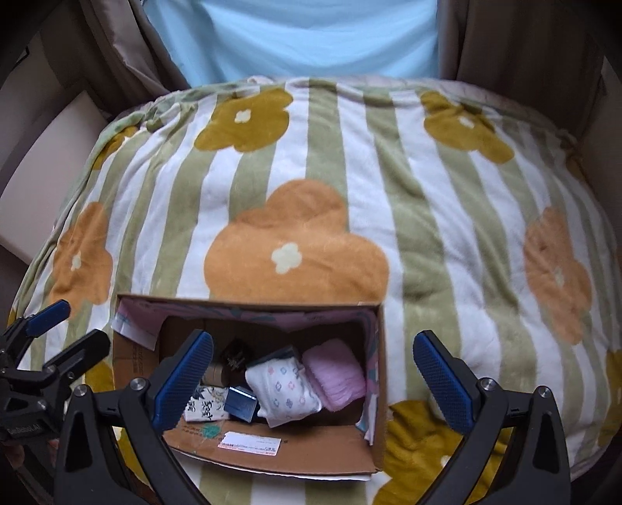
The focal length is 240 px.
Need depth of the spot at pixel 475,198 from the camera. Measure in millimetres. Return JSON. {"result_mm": 310}
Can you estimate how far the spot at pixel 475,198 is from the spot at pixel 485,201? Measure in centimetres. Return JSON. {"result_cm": 2.1}
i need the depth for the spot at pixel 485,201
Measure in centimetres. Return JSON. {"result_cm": 30.6}
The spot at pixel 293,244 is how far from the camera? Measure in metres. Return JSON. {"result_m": 0.297}
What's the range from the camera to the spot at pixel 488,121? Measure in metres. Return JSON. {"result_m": 0.367}
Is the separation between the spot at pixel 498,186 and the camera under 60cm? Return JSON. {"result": true}
